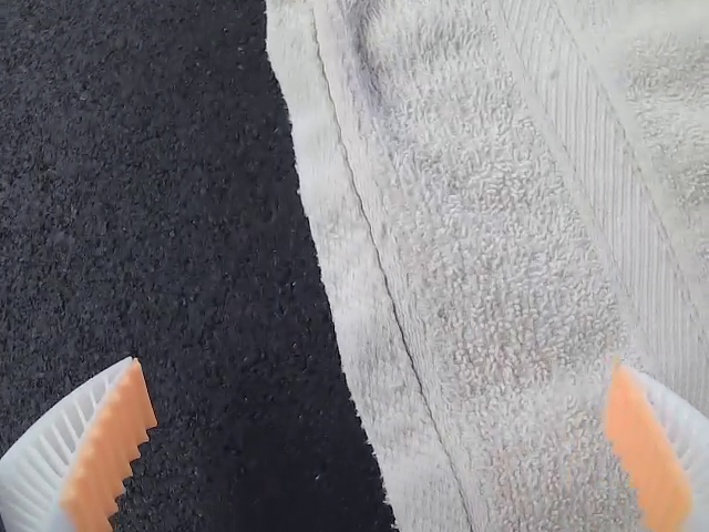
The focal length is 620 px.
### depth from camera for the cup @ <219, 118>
not in this picture

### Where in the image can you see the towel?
<510, 245>

